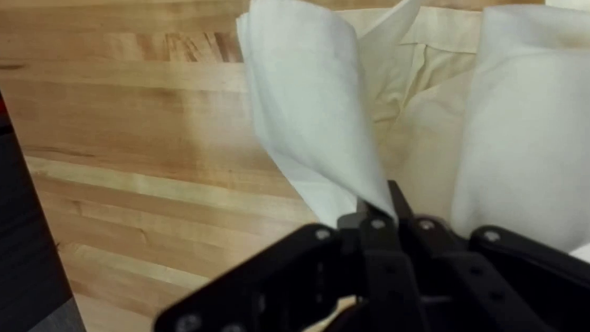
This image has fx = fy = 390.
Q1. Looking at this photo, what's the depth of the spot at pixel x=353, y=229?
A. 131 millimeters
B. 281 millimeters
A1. A. 131 millimeters

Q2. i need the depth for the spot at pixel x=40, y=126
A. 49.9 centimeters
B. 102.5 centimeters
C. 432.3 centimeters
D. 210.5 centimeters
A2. A. 49.9 centimeters

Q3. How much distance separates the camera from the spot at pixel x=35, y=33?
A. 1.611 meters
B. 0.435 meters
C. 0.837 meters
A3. B. 0.435 meters

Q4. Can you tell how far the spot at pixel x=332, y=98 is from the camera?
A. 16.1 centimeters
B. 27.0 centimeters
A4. A. 16.1 centimeters

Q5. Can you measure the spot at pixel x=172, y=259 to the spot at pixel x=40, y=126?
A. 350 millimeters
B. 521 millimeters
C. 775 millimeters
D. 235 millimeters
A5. D. 235 millimeters

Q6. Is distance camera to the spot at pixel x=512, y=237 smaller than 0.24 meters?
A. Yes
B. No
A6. A. Yes

